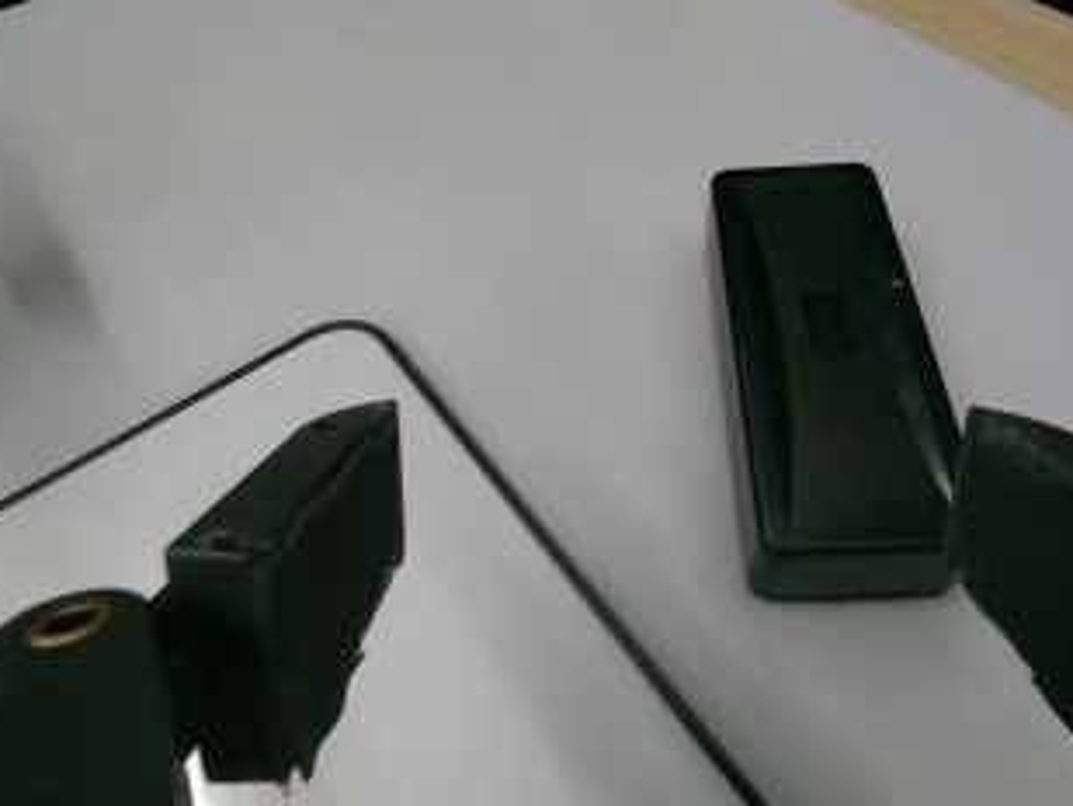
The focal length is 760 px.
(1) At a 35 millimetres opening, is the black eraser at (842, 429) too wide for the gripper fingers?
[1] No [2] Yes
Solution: 2
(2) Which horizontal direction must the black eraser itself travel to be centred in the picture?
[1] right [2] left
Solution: 2
